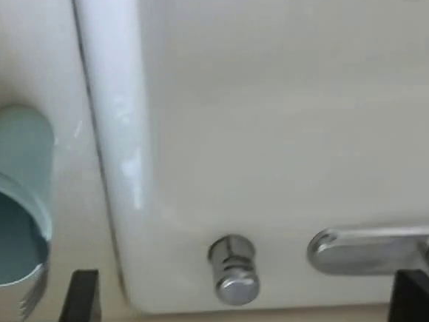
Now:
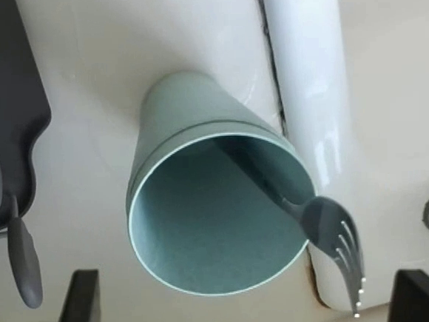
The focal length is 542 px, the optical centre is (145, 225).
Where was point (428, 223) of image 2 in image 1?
[210, 260]
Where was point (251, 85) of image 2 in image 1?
[76, 128]
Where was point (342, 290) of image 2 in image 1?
[139, 296]
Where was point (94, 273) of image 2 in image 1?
on the gripper
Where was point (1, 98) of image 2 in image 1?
out of view
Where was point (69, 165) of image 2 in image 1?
out of view
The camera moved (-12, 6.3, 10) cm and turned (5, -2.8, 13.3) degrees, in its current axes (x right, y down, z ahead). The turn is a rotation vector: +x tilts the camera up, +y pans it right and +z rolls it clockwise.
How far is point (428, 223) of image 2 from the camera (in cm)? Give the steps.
In image 1: (210, 260)
Lens distortion: small
Corrected for the turn = (210, 260) rotated by (-5, 2.8, -13.3) degrees = (249, 289)
Disparity in x = 249 - 428 = -179 px
Pixels from centre = 249 - 145 = 104 px
Depth = (focal length · move right - pixels from centre · move ahead) / disparity = (542 · (-12) - 104 · 10) / (-179) = (-6504 - 1040) / (-179) = -7544 / (-179) = 42.1 cm
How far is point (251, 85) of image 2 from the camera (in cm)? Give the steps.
In image 1: (76, 128)
Lens distortion: small
Corrected for the turn = (76, 128) rotated by (-5, 2.8, -13.3) degrees = (88, 191)
Disparity in x = 88 - 251 = -163 px
Pixels from centre = 88 - 145 = -57 px
Depth = (focal length · move right - pixels from centre · move ahead) / disparity = (542 · (-12) - (-57) · 10) / (-163) = (-6504 - (-570)) / (-163) = -5934 / (-163) = 36.4 cm
